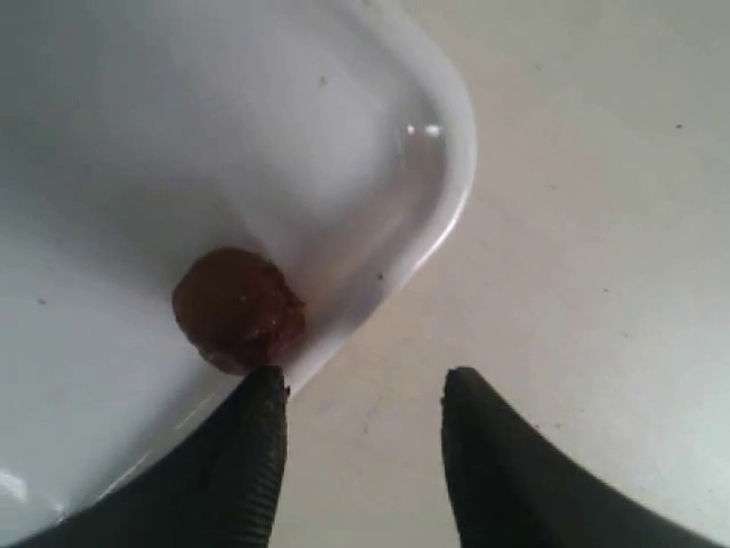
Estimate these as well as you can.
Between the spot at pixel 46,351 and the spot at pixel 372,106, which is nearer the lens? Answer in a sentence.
Between the spot at pixel 372,106 and the spot at pixel 46,351, the one that comes first in depth is the spot at pixel 372,106.
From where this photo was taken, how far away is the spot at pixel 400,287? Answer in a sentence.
In camera coordinates, the spot at pixel 400,287 has a depth of 14.0 cm.
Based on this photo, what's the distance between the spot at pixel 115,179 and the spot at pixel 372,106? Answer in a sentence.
The distance separating the spot at pixel 115,179 and the spot at pixel 372,106 is roughly 5.9 cm.
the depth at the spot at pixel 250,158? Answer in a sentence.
The z-distance from the camera to the spot at pixel 250,158 is 12.6 cm.
